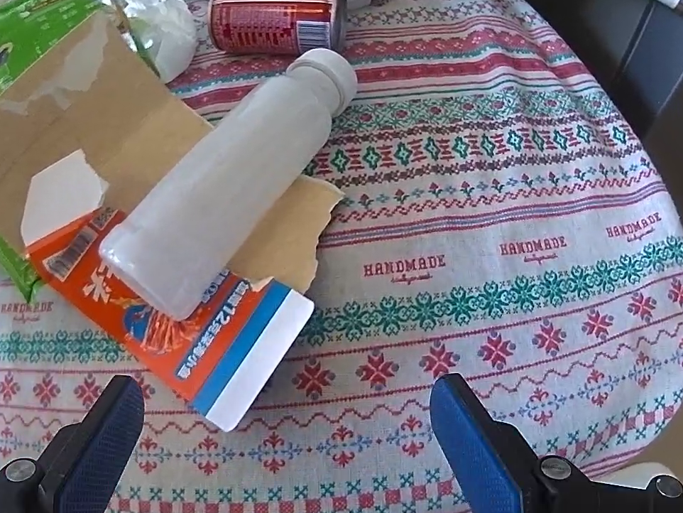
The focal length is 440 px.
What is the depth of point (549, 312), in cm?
18.1
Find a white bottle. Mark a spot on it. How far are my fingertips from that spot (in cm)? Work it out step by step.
Where the fingertips would meet: at (291, 385), depth ~ 12.9 cm
White bottle: at (197, 218), depth ~ 17.8 cm
Forward = object depth - fingertip depth = 17.8 - 12.9 = 4.9 cm
Right of the fingertips ~ -3.9 cm
Down from the fingertips ~ -5.6 cm
Total distance = sqrt(forward**2 + right**2 + down**2) = sqrt(4.9**2 + (-3.9)**2 + (-5.6)**2) = 8.4 cm
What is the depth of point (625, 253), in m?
0.184
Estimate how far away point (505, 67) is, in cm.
24.2
